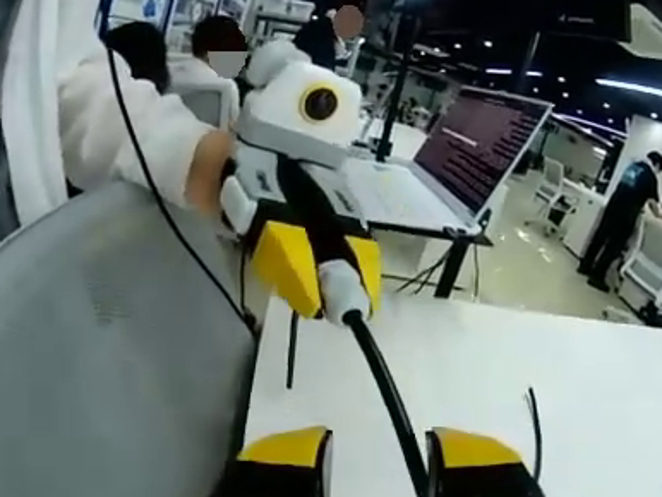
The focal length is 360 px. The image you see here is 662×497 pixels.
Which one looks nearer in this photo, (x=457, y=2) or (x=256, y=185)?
(x=256, y=185)

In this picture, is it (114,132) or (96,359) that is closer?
(96,359)

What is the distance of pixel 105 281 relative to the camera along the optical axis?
232 millimetres

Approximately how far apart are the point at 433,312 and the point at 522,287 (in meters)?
2.293

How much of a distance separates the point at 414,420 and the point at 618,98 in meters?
5.985

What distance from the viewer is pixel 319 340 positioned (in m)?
0.484

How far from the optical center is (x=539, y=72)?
14.181ft

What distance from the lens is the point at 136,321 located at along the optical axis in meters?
0.256

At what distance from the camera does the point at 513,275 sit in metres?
2.655

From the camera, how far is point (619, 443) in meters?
0.348

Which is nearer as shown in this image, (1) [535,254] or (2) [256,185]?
(2) [256,185]

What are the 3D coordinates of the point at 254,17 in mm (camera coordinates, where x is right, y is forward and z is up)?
(-1027, 3689, 2787)

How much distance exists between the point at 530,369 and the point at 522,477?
0.524 metres

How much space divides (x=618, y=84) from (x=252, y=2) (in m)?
4.911

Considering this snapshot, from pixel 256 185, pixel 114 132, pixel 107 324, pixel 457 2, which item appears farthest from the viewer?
pixel 457 2

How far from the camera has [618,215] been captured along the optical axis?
254.5cm

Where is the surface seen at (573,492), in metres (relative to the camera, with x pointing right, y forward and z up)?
(0.276, 0.281, -0.290)

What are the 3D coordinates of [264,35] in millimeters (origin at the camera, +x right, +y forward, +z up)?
(-886, 3796, 2574)

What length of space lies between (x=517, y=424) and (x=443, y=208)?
1.270ft

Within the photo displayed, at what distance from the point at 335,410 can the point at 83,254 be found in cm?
30.2

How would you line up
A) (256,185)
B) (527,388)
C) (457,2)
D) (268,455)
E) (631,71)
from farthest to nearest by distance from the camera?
(631,71) → (457,2) → (527,388) → (256,185) → (268,455)

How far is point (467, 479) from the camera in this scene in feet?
0.227

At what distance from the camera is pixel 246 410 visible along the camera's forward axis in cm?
38.3
